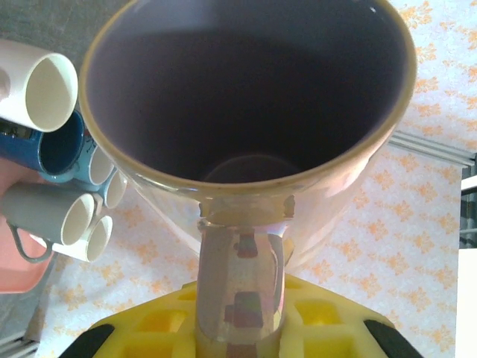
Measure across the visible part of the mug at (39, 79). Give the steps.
Actual size ≈ 7.8 cm
Edges: (39, 48), (39, 130)
Size in the image = 130 − 48 = 82 px
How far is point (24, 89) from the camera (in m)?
0.261
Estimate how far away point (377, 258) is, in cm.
74.7
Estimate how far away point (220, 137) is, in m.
0.153
